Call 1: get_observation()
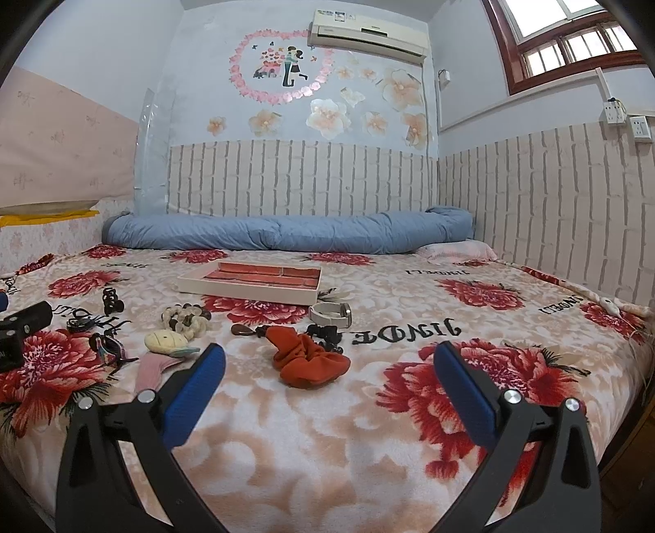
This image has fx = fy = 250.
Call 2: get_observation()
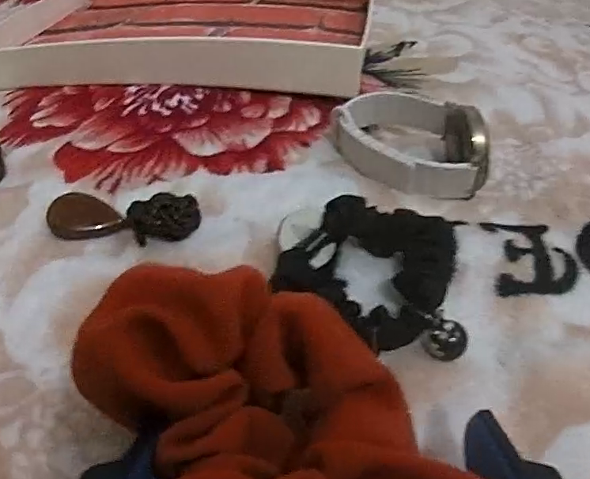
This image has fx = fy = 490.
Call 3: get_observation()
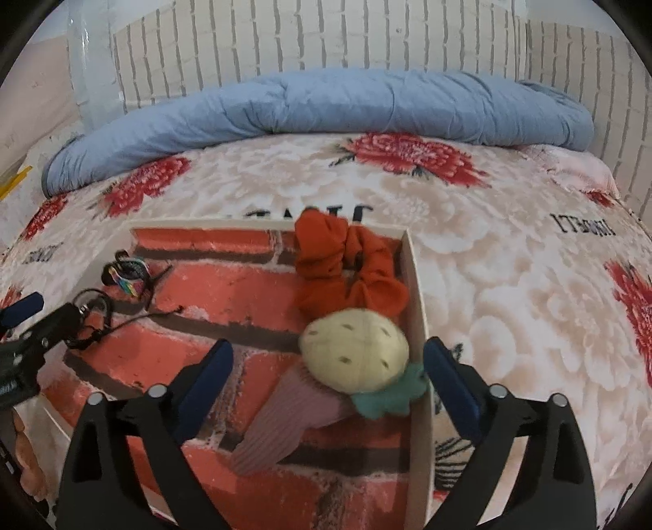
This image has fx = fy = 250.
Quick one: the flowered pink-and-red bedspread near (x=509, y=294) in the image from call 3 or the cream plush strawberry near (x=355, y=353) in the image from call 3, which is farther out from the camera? It would be the flowered pink-and-red bedspread.
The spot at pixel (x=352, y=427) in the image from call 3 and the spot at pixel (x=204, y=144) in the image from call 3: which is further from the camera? It's the spot at pixel (x=204, y=144) in the image from call 3.
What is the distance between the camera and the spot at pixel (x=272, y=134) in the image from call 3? Depth: 0.52 metres.
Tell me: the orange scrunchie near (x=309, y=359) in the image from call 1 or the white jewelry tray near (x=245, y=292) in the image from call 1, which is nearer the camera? That's the orange scrunchie.
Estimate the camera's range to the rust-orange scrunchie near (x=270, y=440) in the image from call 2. About 0.10 metres.
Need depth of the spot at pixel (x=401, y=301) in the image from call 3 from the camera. Looks like 0.16 metres.
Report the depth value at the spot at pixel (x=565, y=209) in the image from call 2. It's 0.21 metres away.
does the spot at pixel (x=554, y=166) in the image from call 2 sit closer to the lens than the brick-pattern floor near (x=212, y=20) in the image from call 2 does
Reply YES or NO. YES
